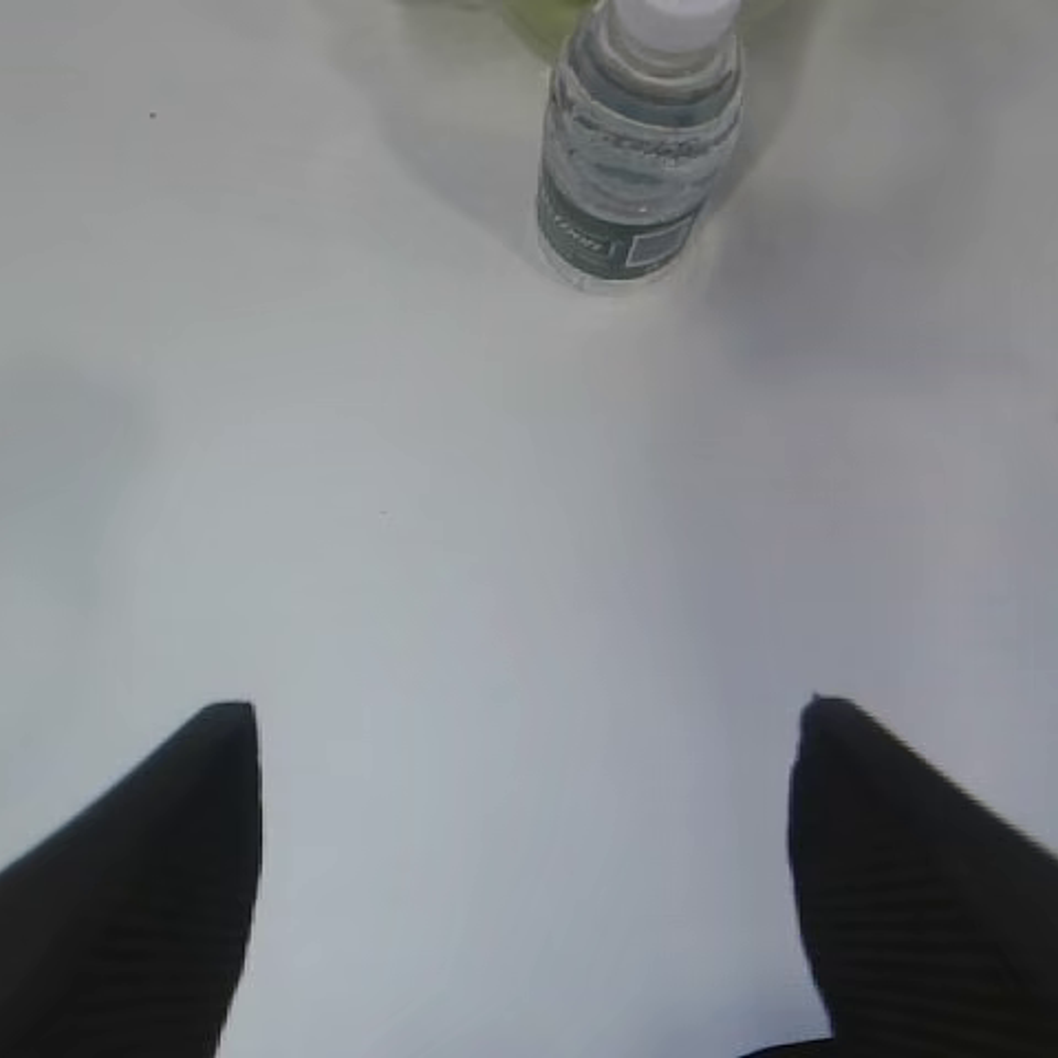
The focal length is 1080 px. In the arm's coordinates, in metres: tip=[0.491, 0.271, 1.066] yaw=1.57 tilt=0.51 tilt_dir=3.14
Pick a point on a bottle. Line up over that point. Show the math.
Bottle: pixel (646, 82)
Where the gripper would land: (509, 691)
Gap right in the image ~ 0.034 m
Gap up in the image ~ 0.164 m
Image right, in the arm's axes = (cos(yaw), sin(yaw)) = (cos(1.57), sin(1.57)) = (0.001, 1.000)
Image up, in the arm's axes = (-sin(yaw), cos(yaw)) = (-1.000, 0.001)
Move = gap right * image right + gap up * image up = 0.034 * (0.001, 1.000) + 0.164 * (-1.000, 0.001) = (-0.164, 0.034) m
New position = tip + move = (0.491, 0.271) + (-0.164, 0.034) = (0.327, 0.305) m
Distance to move = sqrt((-0.164)**2 + 0.034**2) = 0.167 m
Lined up before the move (within 0.02 m)? 0.167 >= 0.02, so no
